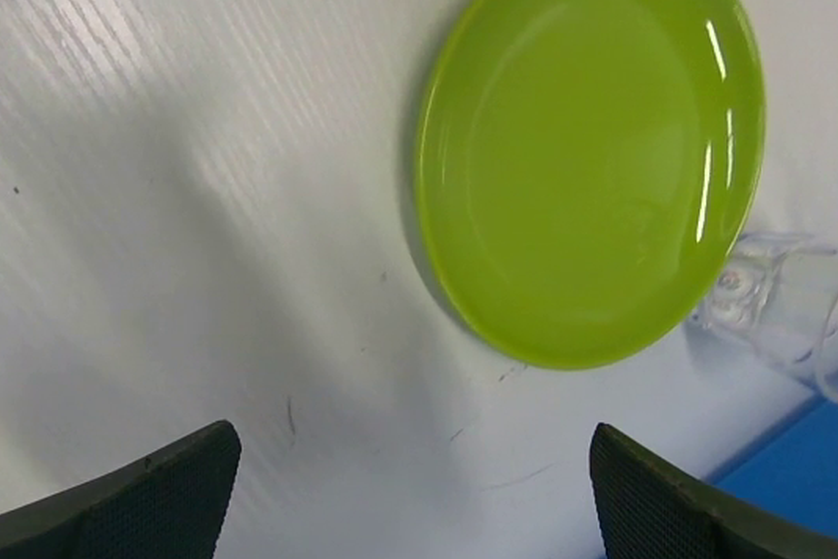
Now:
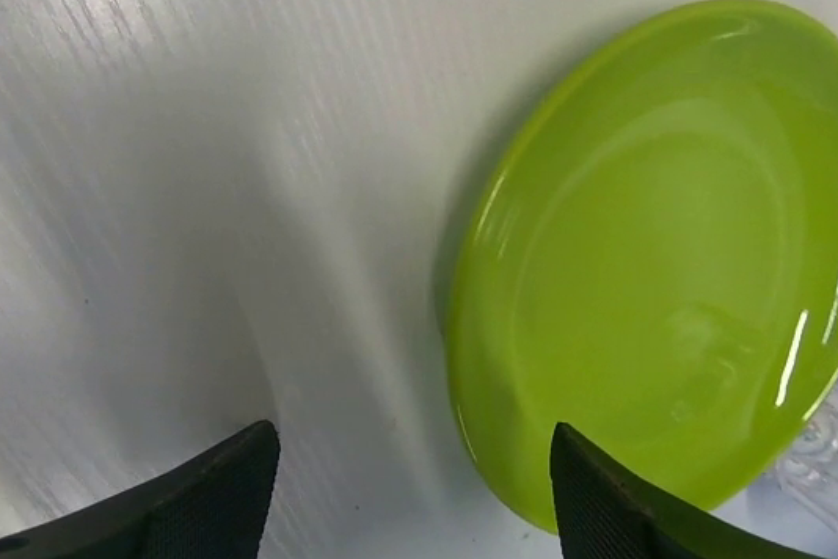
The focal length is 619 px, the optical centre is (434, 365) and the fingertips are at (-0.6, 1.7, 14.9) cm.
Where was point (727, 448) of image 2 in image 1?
[664, 287]
